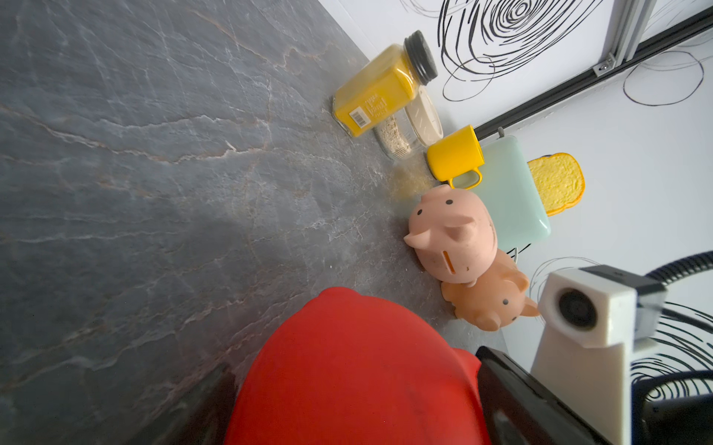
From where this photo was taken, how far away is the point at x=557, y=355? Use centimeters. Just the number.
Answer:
15.4
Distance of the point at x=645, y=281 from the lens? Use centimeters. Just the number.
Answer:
12.8
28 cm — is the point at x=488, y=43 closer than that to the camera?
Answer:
Nope.
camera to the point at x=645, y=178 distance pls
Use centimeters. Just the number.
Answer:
56.4
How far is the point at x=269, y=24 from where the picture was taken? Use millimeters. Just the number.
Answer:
232
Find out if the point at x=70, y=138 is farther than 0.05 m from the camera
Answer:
Yep.
